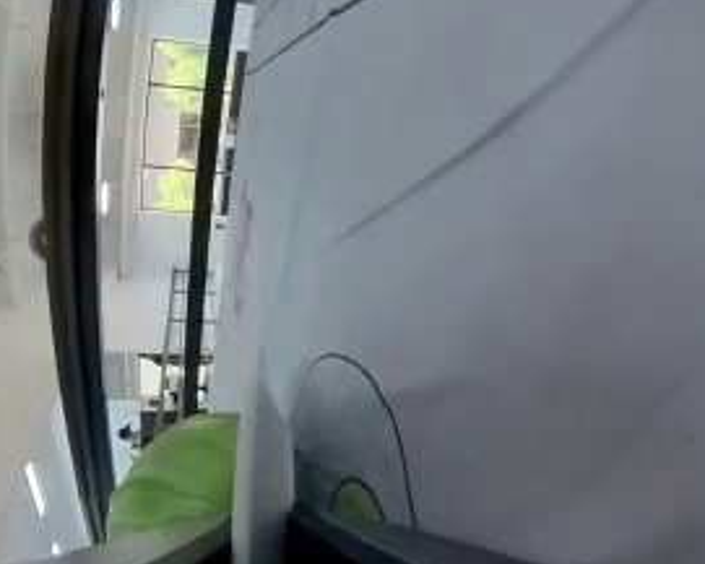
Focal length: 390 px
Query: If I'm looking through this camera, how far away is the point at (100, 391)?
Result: Roughly 59.4cm from the viewpoint.
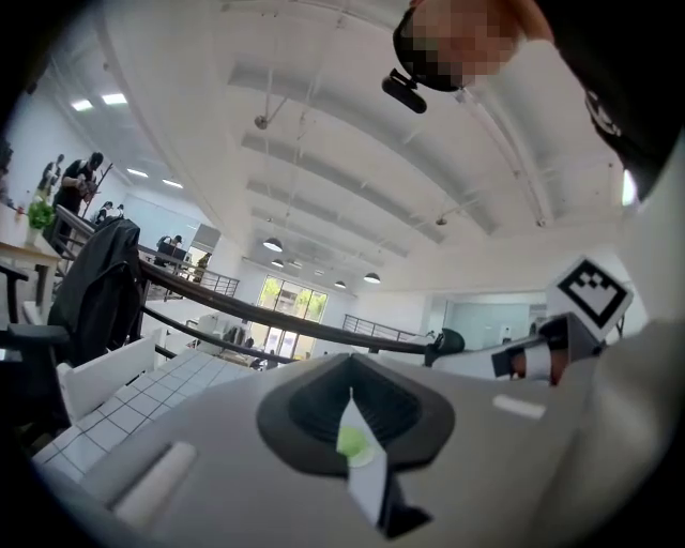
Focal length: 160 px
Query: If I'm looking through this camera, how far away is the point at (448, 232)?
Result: Roughly 381.4cm from the viewpoint.
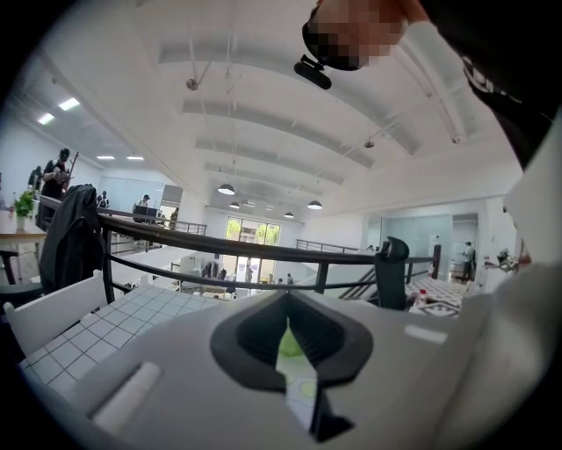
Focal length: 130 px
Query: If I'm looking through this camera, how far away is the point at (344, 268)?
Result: Roughly 273.8cm from the viewpoint.
